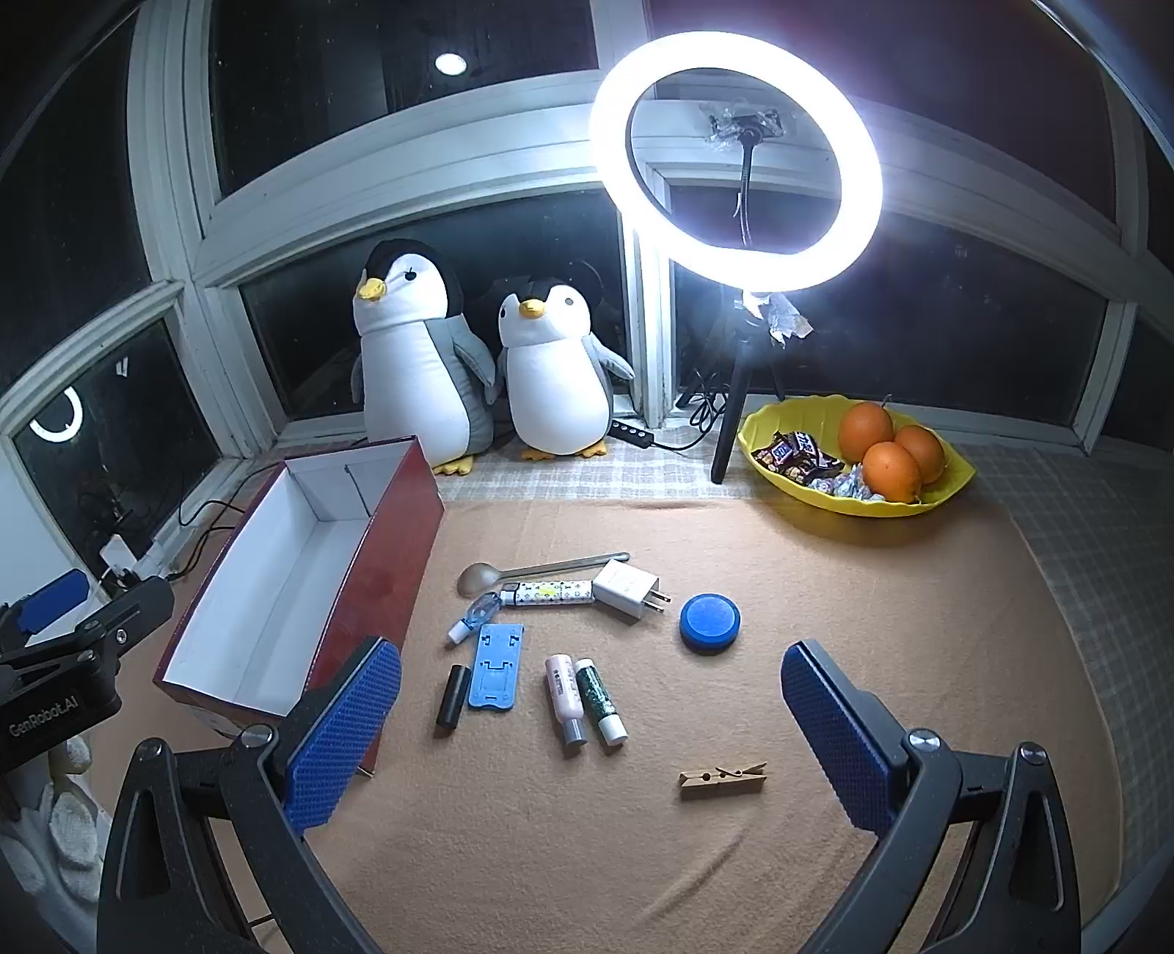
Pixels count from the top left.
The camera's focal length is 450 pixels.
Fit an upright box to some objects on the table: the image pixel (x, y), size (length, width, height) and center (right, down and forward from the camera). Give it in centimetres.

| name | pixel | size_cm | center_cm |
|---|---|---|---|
| blue round container | [709, 622] | [4.8, 4.7, 1.5] | [10.0, 12.0, 35.0] |
| white power adapter | [631, 590] | [5.8, 3.6, 2.4] | [3.7, 10.0, 37.9] |

